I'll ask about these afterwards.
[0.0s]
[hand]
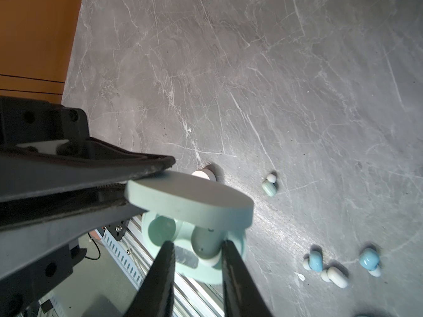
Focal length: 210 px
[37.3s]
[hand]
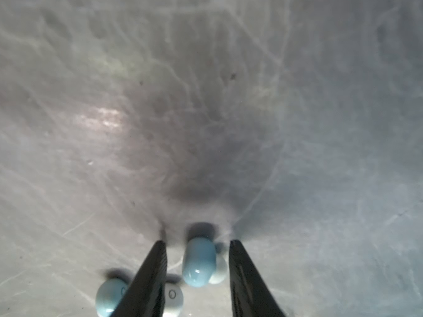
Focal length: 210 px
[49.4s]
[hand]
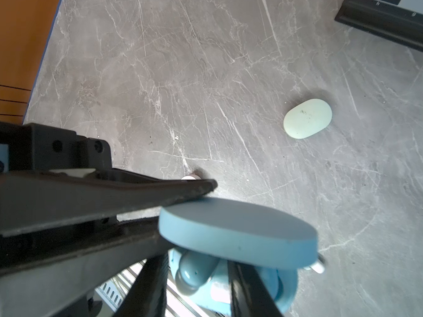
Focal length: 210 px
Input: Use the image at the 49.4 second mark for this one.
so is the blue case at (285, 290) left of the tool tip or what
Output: no
